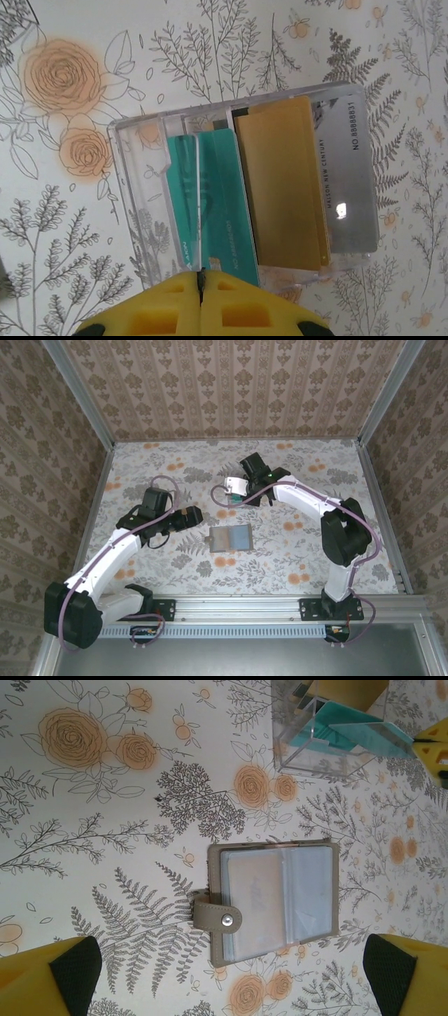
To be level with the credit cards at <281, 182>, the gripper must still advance 2.9 inches.
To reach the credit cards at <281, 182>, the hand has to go right.
